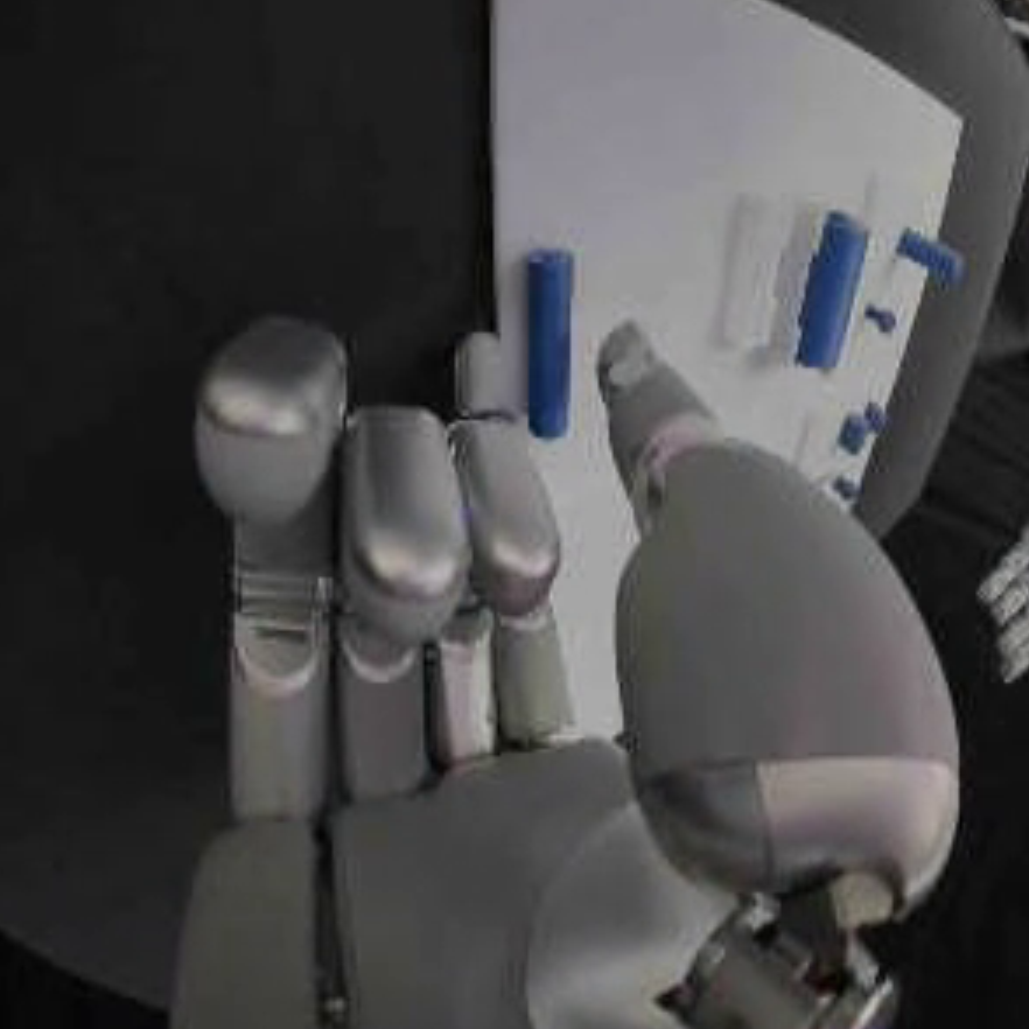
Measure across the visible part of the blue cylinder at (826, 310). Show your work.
Actual size ≈ 6.0 cm
Edge pixels: (814, 365), (847, 218)
Size in pixels = √((847 - 814)² + (365 - 218)²) = 151 px
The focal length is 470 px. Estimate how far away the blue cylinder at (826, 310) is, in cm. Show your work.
Distance from the camera = focal length · actual size / size in pixels = 470 · 6.0 / 151 = 18.7 cm
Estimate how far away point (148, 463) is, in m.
0.113
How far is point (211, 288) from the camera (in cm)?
10.5
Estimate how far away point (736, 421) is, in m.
0.244
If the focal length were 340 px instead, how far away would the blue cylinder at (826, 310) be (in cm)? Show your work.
Distance from the camera = focal length · actual size / size in pixels = 340 · 6.0 / 151 = 13.5 cm
